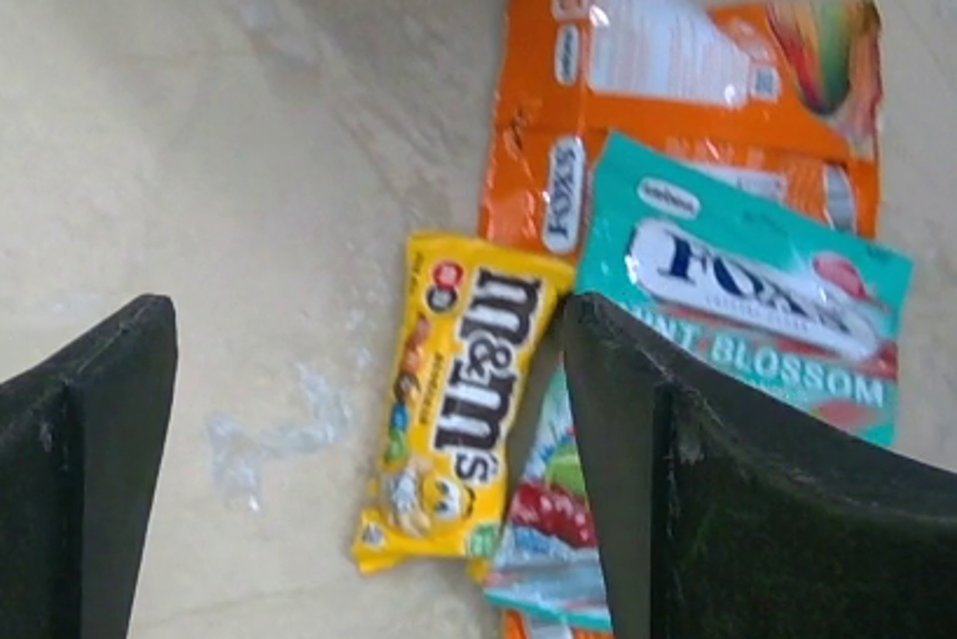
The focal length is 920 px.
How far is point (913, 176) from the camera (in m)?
0.411
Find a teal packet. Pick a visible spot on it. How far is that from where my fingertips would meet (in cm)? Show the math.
Where the fingertips would meet: pixel (368, 311), depth ≈ 15.0 cm
Teal packet: pixel (773, 296), depth ≈ 33.3 cm
Forward = object depth − fingertip depth = 33.3 − 15.0 = 18.3 cm
Right of the fingertips ≈ 14.6 cm
Down from the fingertips ≈ 1.4 cm
Distance = √(forward² + right² + down²) = √(18.3² + 14.6² + 1.4²) = 23.5 cm
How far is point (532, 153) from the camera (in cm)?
36.1
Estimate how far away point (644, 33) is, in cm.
35.4
